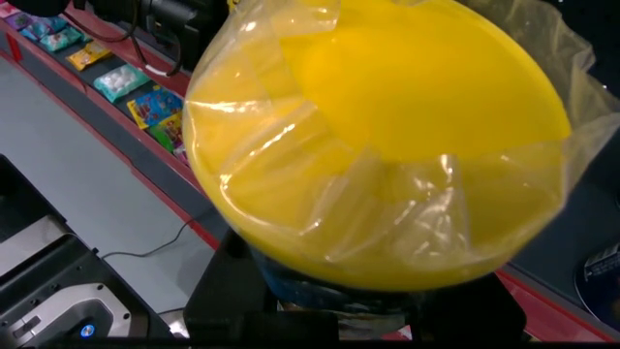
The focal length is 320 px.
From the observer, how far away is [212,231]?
116.8cm

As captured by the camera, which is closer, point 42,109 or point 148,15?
point 148,15

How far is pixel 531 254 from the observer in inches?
11.02

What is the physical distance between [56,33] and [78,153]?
538 millimetres

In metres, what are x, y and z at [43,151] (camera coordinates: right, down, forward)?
(-1.242, -0.116, 1.519)

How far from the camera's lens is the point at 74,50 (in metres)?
1.153

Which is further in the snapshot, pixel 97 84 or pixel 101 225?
pixel 101 225

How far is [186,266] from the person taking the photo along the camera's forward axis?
123.0cm

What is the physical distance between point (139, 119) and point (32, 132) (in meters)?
1.060

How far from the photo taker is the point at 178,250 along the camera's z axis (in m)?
1.259

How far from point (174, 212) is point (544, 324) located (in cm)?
130.4

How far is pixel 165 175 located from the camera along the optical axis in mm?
1297

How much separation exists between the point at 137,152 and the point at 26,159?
1.969 ft

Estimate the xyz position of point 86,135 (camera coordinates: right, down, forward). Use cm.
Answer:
(-106.3, -19.8, 155.3)

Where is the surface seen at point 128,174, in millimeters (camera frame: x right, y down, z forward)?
(-796, -10, 1434)

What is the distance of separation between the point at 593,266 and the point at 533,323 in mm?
67

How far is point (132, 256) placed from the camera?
125.9 centimetres

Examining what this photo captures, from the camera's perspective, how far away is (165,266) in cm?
123.5

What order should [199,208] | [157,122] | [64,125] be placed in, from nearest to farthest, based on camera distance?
1. [157,122]
2. [199,208]
3. [64,125]

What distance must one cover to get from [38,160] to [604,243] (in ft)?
6.363

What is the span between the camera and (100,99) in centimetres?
103.2

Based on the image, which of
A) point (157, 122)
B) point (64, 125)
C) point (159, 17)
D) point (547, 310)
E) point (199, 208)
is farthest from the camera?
point (64, 125)
